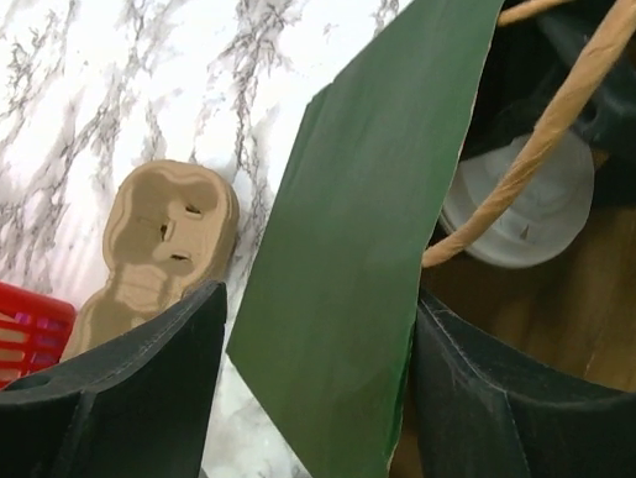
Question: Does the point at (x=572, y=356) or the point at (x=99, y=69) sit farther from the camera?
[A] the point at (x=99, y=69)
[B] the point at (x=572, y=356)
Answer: [A]

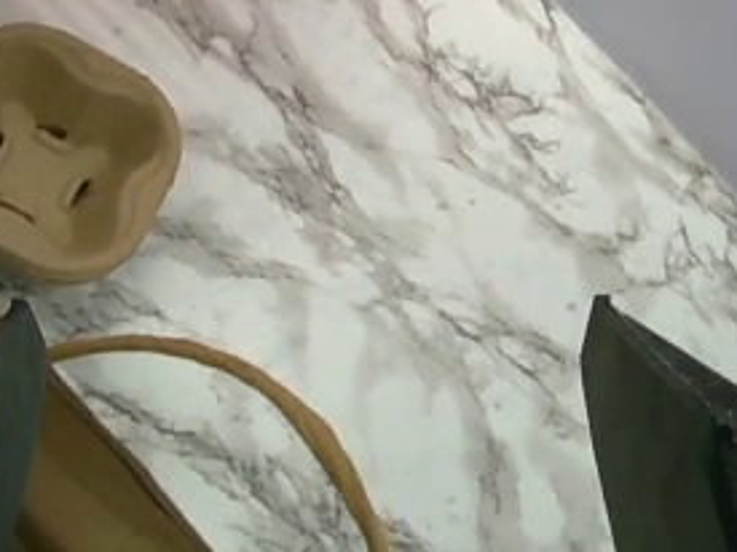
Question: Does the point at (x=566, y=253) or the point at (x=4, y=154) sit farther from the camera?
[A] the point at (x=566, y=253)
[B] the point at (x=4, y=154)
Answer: [A]

